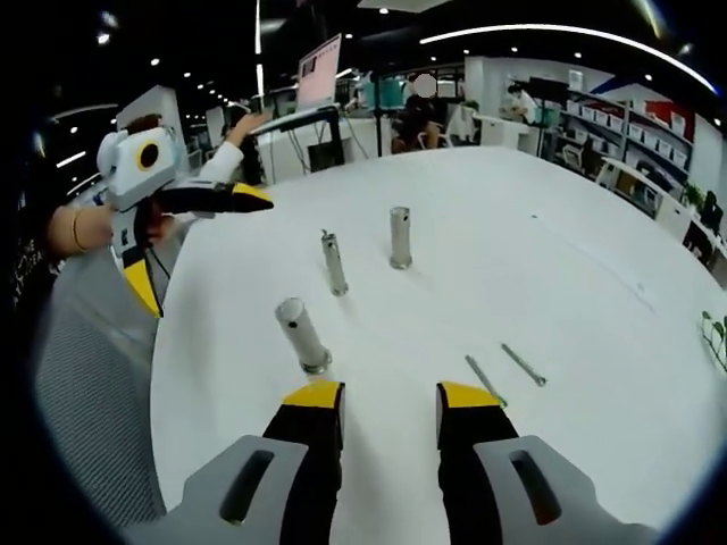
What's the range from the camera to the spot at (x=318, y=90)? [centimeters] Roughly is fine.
55 cm
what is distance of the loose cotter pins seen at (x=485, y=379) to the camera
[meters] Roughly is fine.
0.15 m
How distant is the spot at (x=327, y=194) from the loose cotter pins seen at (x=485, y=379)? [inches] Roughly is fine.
16 in
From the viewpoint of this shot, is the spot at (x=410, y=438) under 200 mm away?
yes
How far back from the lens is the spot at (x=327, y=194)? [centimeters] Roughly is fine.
44 cm
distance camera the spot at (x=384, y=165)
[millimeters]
573 mm
